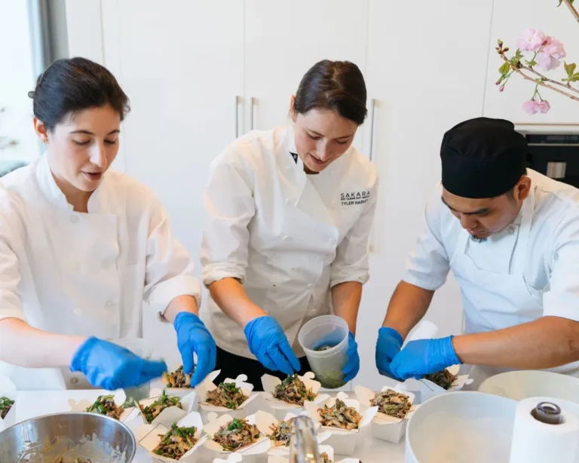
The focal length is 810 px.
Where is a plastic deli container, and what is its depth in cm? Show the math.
Pixel: (326, 348)
Edges: (321, 316), (332, 388)
Apparent span = √((332 - 321)² + (388 - 316)²) = 73 px
True span ≈ 15.5 cm
Depth = focal length · true span / apparent span = 810 · 15.5 / 73 = 172.0 cm
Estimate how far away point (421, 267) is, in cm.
193.3
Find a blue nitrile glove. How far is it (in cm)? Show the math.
Pixel: (114, 366)
Edges: (72, 357), (161, 375)
Apparent span = √((161 - 72)² + (375 - 357)²) = 91 px
True span ≈ 16.8 cm
Depth = focal length · true span / apparent span = 810 · 16.8 / 91 = 149.5 cm
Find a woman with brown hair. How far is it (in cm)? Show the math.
Pixel: (289, 228)
Edges: (251, 381), (332, 62)
Apparent span = √((332 - 251)² + (381 - 62)²) = 329 px
True span ≈ 77.2 cm
Depth = focal length · true span / apparent span = 810 · 77.2 / 329 = 190.1 cm
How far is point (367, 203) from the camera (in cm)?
199.2
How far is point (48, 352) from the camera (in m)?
1.548
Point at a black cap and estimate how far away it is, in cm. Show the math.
Pixel: (482, 157)
Edges: (442, 174), (525, 140)
Apparent span = √((525 - 442)² + (174 - 140)²) = 90 px
True span ≈ 17.6 cm
Depth = focal length · true span / apparent span = 810 · 17.6 / 90 = 158.4 cm
